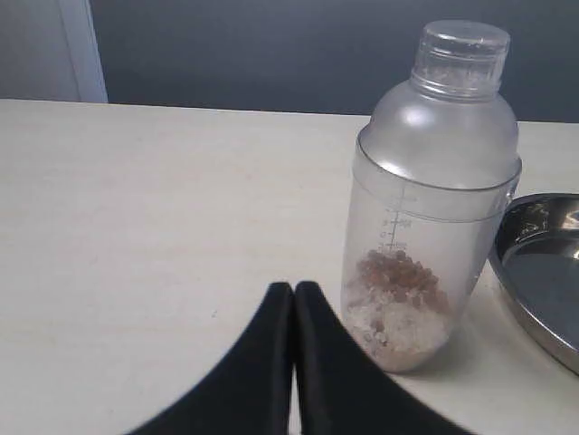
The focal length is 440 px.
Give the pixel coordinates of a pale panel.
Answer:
[77,50]

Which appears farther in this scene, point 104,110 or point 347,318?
point 104,110

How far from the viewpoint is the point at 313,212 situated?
18.60 inches

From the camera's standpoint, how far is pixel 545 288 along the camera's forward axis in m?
0.394

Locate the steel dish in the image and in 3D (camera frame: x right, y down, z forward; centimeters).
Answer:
(543,273), at (23.3, 6.9, 41.0)

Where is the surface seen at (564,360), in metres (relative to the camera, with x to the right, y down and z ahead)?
(0.194, 0.114, 0.315)

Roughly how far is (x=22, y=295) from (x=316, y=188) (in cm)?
30.4

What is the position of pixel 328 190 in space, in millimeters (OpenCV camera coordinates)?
(47, -8, 510)

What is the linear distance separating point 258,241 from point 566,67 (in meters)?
0.888

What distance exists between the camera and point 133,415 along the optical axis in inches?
10.99

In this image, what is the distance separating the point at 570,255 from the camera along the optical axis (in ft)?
1.422

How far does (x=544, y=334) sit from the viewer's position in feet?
1.051

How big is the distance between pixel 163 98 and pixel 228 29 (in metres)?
0.213

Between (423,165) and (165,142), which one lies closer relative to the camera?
(423,165)

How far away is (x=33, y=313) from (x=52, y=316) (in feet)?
0.051

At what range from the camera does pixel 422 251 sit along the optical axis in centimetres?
24.8

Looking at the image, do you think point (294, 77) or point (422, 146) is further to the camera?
point (294, 77)

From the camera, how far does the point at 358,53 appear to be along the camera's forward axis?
942mm

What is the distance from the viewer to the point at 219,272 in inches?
15.30
